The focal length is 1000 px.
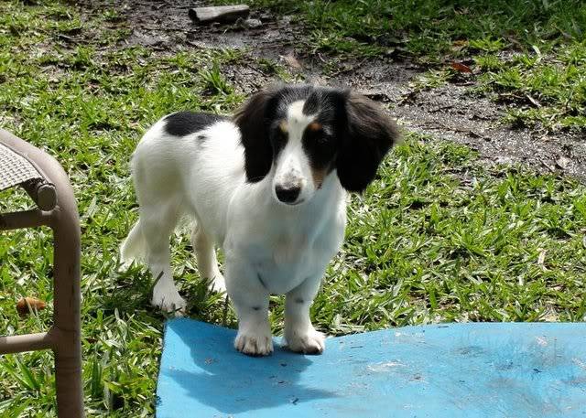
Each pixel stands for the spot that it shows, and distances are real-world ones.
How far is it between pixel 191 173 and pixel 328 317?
90cm

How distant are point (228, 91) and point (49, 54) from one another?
1459 millimetres

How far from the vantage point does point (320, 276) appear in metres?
4.04

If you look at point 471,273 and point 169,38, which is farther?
point 169,38

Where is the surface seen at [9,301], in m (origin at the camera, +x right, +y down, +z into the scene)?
(-1.21, 0.40, 4.26)

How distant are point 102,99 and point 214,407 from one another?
12.1 feet

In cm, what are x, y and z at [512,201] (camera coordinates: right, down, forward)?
(125, -4, 568)

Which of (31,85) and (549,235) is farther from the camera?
(31,85)

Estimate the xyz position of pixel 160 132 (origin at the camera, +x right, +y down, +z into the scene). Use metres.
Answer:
(-0.60, -0.35, 4.48)

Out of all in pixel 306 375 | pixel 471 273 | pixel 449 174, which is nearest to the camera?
pixel 306 375

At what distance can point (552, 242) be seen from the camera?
5246 millimetres

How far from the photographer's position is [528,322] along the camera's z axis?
4363 millimetres

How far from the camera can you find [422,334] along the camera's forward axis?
4.11 meters

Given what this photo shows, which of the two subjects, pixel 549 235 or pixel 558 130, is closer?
pixel 549 235

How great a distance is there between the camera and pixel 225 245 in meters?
4.02

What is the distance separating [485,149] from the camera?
20.8 ft

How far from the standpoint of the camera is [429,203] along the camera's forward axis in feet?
18.6

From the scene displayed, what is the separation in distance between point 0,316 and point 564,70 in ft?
15.0

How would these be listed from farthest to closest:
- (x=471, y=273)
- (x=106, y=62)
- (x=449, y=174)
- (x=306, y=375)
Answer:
(x=106, y=62)
(x=449, y=174)
(x=471, y=273)
(x=306, y=375)

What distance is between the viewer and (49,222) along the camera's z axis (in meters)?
2.64

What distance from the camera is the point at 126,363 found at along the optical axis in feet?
12.4

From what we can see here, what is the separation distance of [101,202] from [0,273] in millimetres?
977

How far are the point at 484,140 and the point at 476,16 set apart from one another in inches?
80.4
